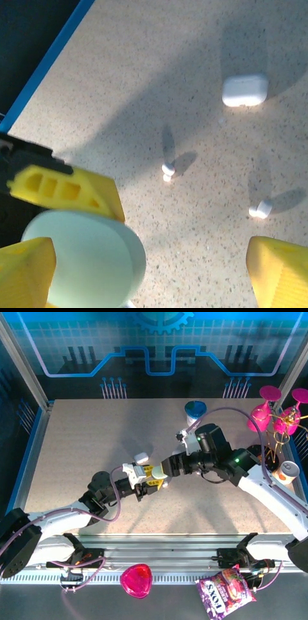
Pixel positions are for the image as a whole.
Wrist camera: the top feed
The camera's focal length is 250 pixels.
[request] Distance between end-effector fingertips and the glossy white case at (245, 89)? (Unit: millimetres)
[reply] Around 302 mm.
